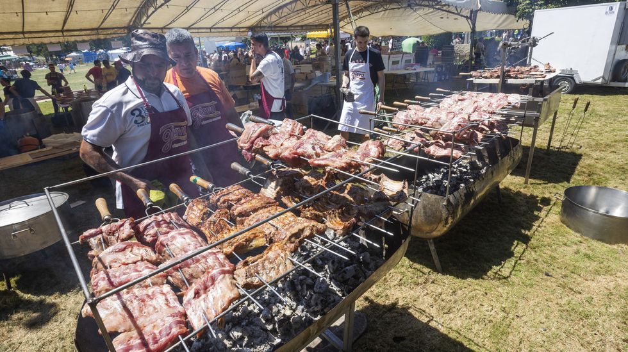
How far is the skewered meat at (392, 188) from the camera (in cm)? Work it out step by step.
Edges: (379, 186), (408, 186)
Actual span ≈ 26.5 cm
Apparent span = 408 - 379 = 29 px
Focal length ≈ 320 px
Depth = focal length × actual span / apparent span = 320 × 26.5 / 29 = 292.4 cm
